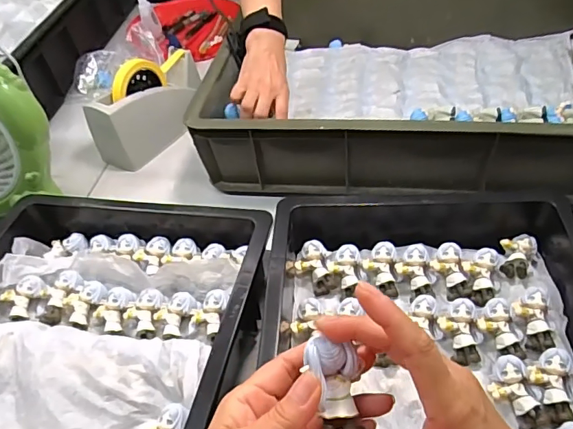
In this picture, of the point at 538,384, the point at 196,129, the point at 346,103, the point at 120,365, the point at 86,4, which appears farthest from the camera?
the point at 86,4

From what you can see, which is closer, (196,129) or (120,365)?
(120,365)

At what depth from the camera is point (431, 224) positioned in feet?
1.778

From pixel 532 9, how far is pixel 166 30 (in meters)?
0.695

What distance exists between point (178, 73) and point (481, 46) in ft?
1.645

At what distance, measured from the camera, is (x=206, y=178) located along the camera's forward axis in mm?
682

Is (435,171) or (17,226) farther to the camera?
(435,171)

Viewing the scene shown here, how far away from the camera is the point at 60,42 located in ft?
2.829

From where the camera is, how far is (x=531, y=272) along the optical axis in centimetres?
48.9

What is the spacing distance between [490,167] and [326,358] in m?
0.397

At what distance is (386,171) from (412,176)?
0.036 metres

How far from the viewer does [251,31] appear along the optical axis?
647mm

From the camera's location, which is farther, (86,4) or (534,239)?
(86,4)

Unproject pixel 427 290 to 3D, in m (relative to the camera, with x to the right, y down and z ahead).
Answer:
(0.149, 0.079, 0.474)

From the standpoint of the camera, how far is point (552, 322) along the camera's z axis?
0.439 metres

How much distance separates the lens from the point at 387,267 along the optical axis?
486 millimetres

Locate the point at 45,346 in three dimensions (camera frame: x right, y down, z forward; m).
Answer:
(-0.223, 0.124, 0.434)

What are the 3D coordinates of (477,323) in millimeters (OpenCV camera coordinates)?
(186, 106, 435)

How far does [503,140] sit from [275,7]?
0.352m

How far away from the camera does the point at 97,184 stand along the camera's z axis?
70.2 cm

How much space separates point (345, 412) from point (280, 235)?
0.241m

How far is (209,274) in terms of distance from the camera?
0.485 meters

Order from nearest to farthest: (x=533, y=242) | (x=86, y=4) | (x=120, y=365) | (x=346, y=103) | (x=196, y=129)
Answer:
(x=120, y=365)
(x=533, y=242)
(x=196, y=129)
(x=346, y=103)
(x=86, y=4)
